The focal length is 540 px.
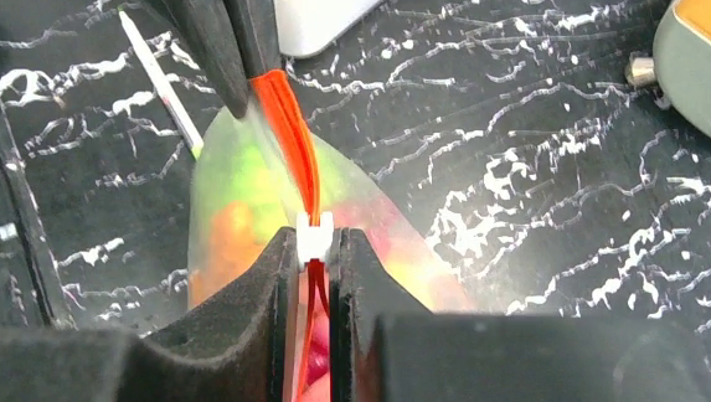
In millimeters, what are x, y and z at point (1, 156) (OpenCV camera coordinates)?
(-242, -30, 360)

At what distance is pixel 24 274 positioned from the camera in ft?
1.136

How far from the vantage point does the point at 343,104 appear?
0.418 metres

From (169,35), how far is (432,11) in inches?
8.58

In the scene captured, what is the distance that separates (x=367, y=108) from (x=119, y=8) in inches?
8.06

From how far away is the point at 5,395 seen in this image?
0.032 metres

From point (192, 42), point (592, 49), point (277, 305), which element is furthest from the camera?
point (592, 49)

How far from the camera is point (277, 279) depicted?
10.5cm

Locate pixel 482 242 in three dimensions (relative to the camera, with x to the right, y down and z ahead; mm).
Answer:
(96, 31, 413)

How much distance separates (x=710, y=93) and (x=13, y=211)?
1.703ft

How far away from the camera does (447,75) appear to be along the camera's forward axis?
0.443 meters

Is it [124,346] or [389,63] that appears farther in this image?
[389,63]

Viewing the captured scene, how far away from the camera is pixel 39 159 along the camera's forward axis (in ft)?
1.192

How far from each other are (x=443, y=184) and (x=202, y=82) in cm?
19.9

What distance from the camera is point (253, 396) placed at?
70 millimetres

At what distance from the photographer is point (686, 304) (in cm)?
43.5

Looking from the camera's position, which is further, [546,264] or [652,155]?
[652,155]

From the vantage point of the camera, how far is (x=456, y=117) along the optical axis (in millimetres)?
435

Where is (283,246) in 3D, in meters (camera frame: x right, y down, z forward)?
(-0.017, 0.011, 0.127)

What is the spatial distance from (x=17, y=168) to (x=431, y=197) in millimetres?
293

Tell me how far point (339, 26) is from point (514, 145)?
0.563ft

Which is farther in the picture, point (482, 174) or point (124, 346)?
point (482, 174)

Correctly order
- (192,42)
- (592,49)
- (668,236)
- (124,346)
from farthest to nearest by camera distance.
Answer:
(592,49)
(668,236)
(192,42)
(124,346)
